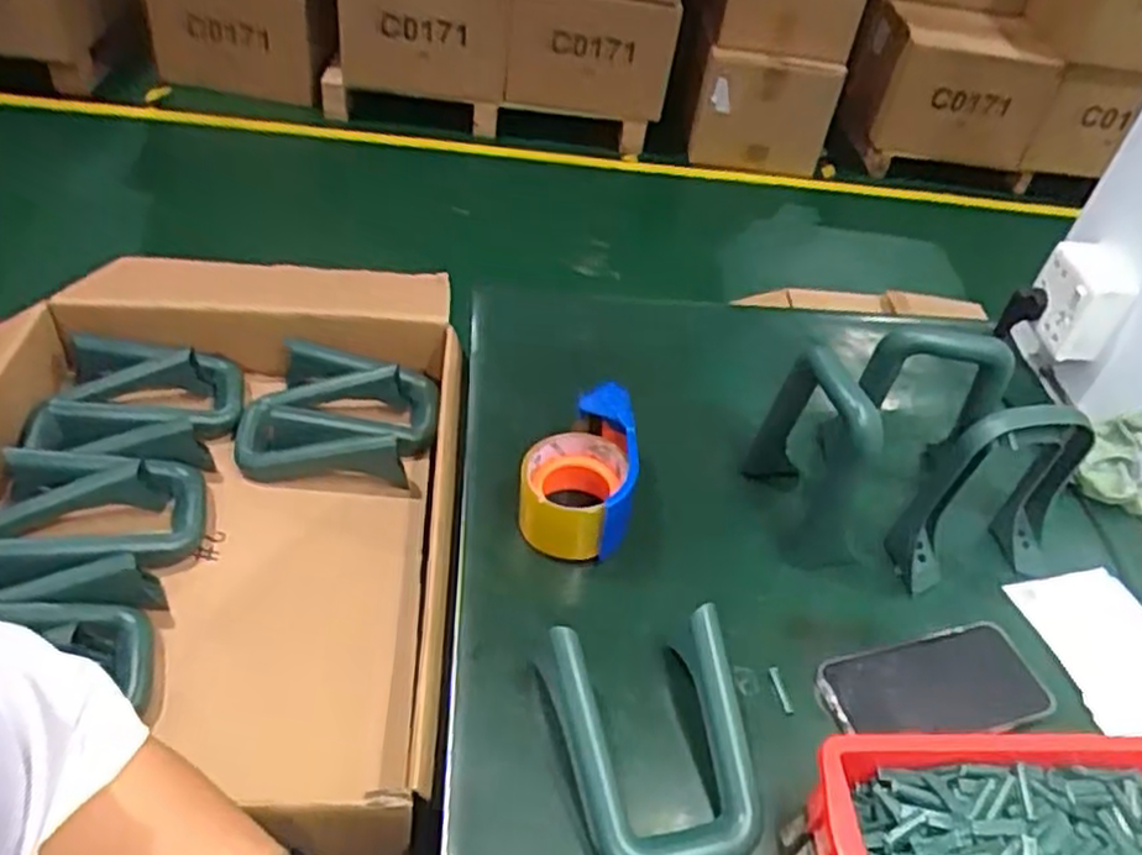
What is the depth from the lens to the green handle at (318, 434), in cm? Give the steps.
Opposite edges: (239, 421), (436, 421)
Physical size parallel to the image plane ~ 19.4 cm
Size in pixels = 436 - 239 = 197 px
Focal length ~ 860 px
Depth = focal length * physical size / size in pixels = 860 * 19.4 / 197 = 84.7 cm
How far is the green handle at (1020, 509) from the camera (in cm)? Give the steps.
Opposite edges: (1048, 404), (917, 594)
Physical size parallel to the image plane ~ 18.2 cm
Size in pixels = sqrt((1048 - 917)**2 + (594 - 404)**2) = 231 px
Depth = focal length * physical size / size in pixels = 860 * 18.2 / 231 = 67.8 cm
